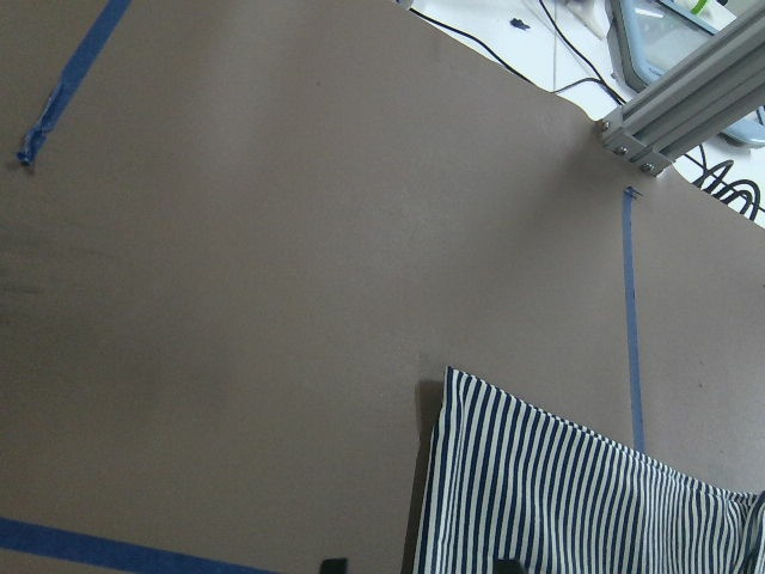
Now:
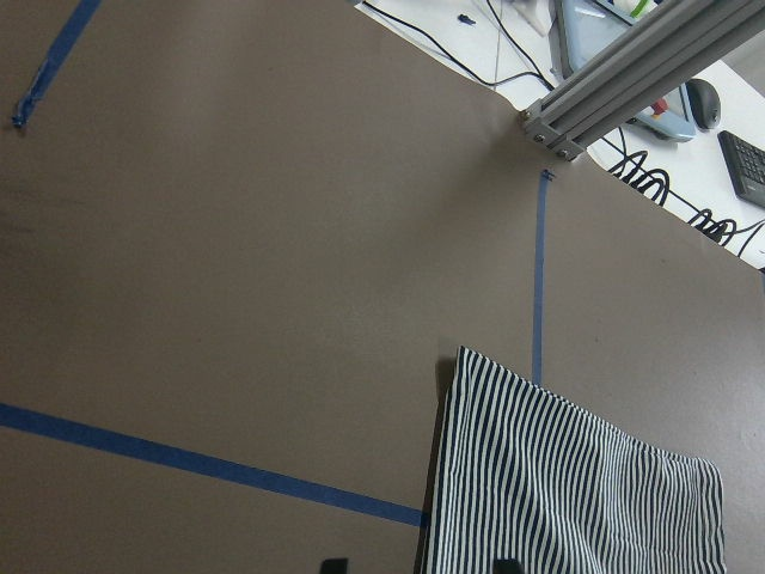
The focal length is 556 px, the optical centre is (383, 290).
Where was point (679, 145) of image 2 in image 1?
[752, 151]
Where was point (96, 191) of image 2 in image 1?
[117, 238]
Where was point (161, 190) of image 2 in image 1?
[195, 233]
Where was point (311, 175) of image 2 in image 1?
[368, 205]
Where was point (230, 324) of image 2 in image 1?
[279, 394]
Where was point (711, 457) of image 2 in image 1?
out of view
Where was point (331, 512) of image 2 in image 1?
out of view
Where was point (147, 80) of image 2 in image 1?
[177, 103]
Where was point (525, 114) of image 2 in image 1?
[603, 124]
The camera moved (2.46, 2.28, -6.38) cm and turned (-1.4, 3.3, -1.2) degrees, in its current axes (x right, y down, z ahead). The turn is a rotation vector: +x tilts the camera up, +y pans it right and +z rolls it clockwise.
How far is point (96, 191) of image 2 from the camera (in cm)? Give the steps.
In image 1: (117, 238)
Lens distortion: small
Without the rotation = (117, 238) rotated by (1.4, -3.3, 1.2) degrees = (77, 216)
Shift in y = 216 - 191 = 25 px
Pixels from centre = 216 - 290 = -74 px
Depth = (focal length * move down - pixels from centre * move ahead) / shift = (556 * 2.28 - (-74) * (-6.38)) / 25 = (1267.68 - 472.12) / 25 = 795.56 / 25 = 31.8 cm
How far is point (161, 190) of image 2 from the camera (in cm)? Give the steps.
In image 1: (195, 233)
Lens distortion: small
Without the rotation = (195, 233) rotated by (1.4, -3.3, 1.2) degrees = (159, 213)
Shift in y = 213 - 190 = 23 px
Pixels from centre = 213 - 290 = -77 px
Depth = (focal length * move down - pixels from centre * move ahead) / shift = (556 * 2.28 - (-77) * (-6.38)) / 23 = (1267.68 - 491.26) / 23 = 776.42 / 23 = 33.8 cm
